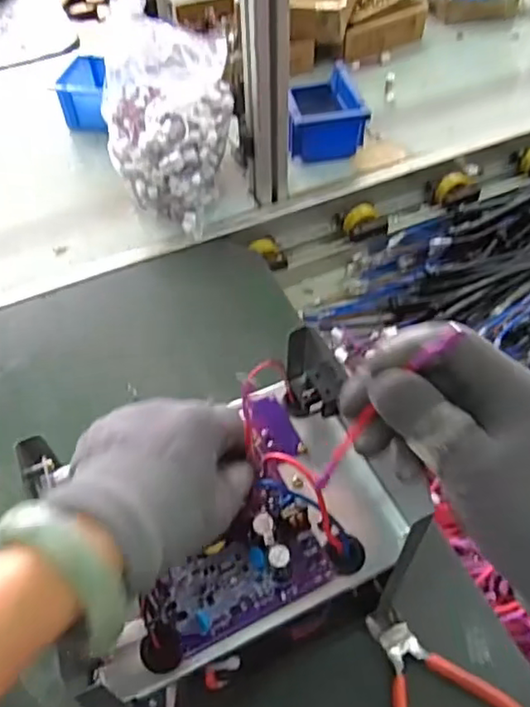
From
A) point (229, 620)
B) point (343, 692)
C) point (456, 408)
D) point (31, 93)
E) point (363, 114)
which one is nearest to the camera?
point (456, 408)

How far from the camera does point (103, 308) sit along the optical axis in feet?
2.306

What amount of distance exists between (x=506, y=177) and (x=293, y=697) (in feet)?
2.380

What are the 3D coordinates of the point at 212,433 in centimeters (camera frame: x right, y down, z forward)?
(-2.7, 4.1, 32.7)

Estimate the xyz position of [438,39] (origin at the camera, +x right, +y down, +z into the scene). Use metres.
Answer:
(0.294, -0.533, 1.034)

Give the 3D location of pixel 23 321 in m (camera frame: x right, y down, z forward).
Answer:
(-0.266, -0.036, 0.682)

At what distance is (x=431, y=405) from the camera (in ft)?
0.951

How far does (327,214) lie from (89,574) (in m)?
0.652

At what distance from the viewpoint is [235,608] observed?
37.1 centimetres

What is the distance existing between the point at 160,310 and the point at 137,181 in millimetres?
163

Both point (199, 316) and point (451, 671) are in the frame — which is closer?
point (451, 671)

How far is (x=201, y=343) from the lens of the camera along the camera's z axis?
68.3 centimetres

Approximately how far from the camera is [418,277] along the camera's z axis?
0.771 meters

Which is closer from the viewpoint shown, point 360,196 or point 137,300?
point 137,300

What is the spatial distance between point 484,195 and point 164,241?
0.458m

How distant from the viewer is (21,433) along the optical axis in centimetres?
60.2

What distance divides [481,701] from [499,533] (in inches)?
9.42

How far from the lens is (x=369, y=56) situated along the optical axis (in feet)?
3.255

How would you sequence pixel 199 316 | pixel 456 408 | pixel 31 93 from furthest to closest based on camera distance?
pixel 31 93, pixel 199 316, pixel 456 408

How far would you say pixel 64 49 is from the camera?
1058mm

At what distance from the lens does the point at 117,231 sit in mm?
775

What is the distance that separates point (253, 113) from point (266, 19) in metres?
0.105
